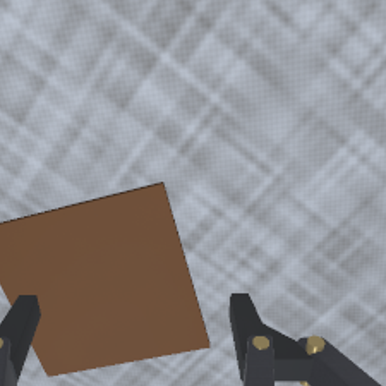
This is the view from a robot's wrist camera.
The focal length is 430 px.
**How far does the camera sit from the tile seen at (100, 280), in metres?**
0.17 m

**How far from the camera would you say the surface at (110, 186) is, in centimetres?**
15 cm

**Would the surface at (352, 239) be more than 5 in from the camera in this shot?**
yes

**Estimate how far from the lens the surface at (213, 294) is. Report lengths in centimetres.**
17 cm

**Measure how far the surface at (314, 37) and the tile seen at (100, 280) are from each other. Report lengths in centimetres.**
11 cm

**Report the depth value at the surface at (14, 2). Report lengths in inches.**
5 in

